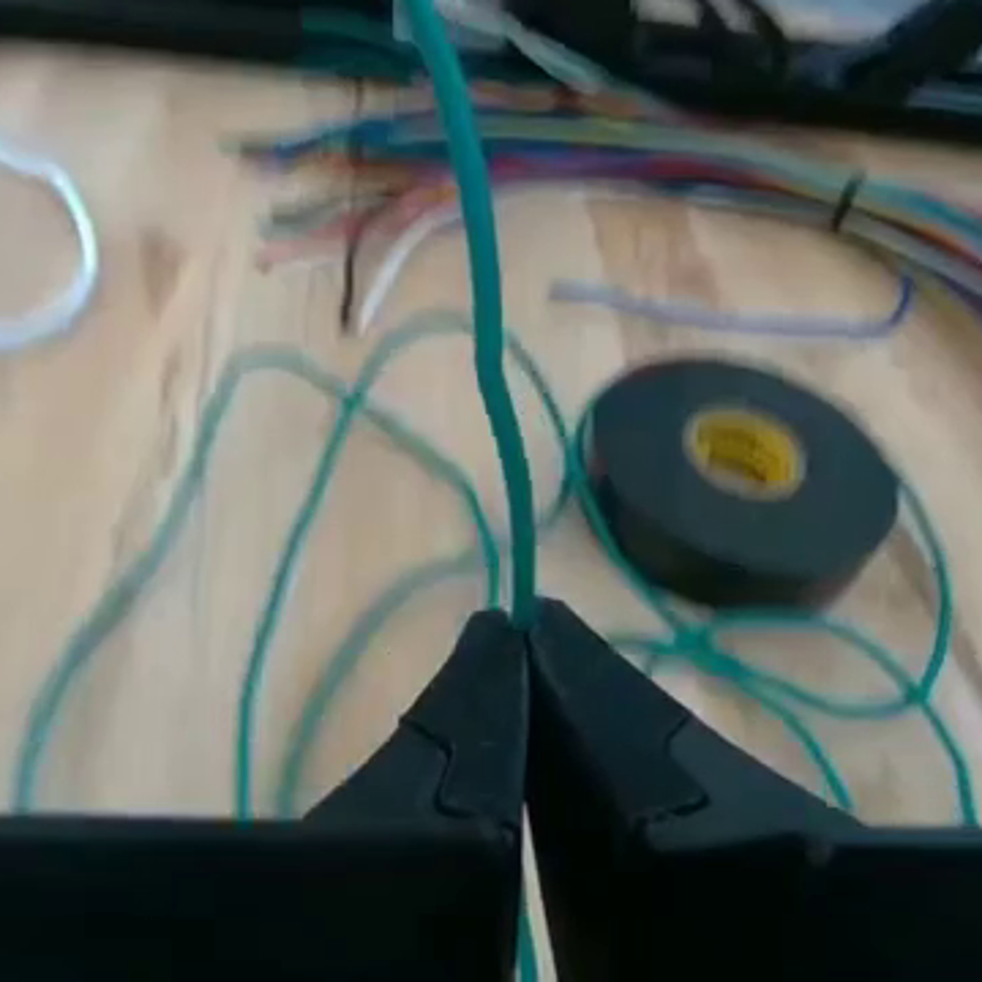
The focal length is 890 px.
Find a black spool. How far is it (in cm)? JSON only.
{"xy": [746, 489], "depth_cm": 21.0}
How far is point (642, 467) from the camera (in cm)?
21.1
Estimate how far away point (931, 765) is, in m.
0.19
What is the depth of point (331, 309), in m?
0.27
